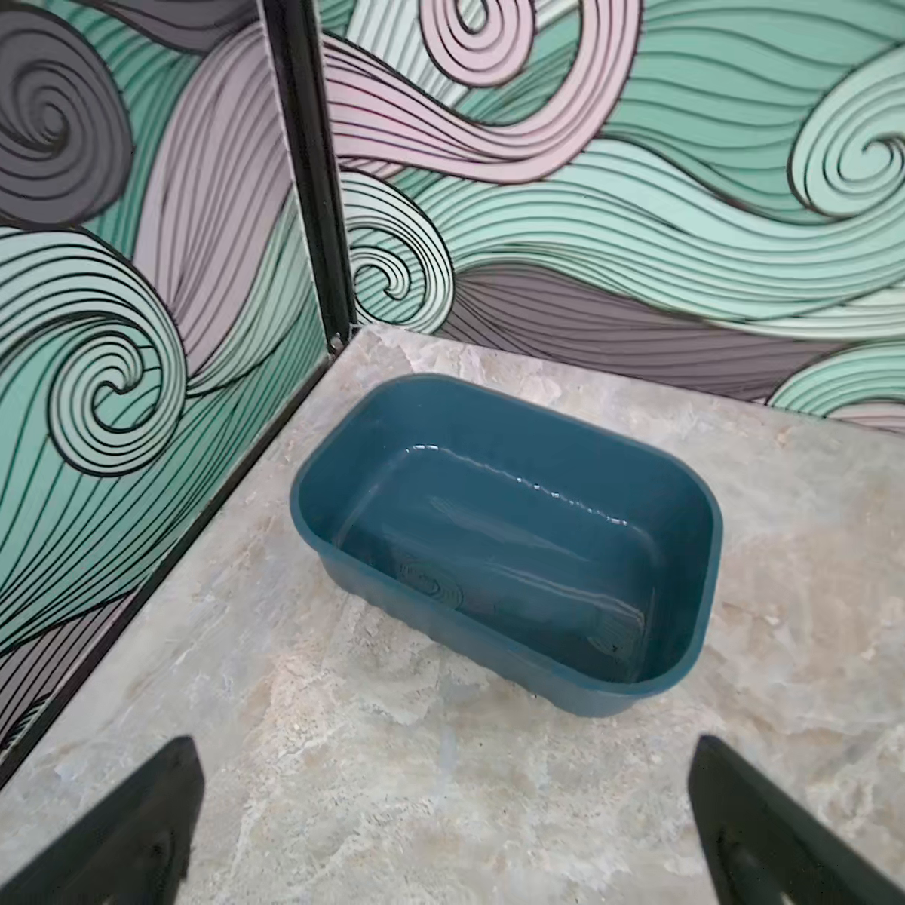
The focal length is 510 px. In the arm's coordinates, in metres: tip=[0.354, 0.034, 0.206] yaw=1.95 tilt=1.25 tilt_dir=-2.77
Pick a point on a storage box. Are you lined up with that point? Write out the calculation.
Storage box: pixel (507, 540)
Going straight down, the gripper lands at: (440, 891)
Error right in the picture ≈ 0.047 m
Error up in the picture ≈ 0.184 m
Picture right, in the arm's axes = (cos(yaw), sin(yaw)) = (cos(1.95), sin(1.95)) = (-0.370, 0.929)
Picture up, in the arm's axes = (-sin(yaw), cos(yaw)) = (-0.929, -0.370)
Move = error right × picture right + error up × picture up = 0.047 × (-0.370, 0.929) + 0.184 × (-0.929, -0.370) = (-0.188, -0.024) m
New position = tip + move = (0.354, 0.034) + (-0.188, -0.024) = (0.166, 0.010) m
Length of the move = √((-0.188)² + (-0.024)²) = 0.190 m
Lined up (within 0.02 m)? 0.190 ≥ 0.02, so no
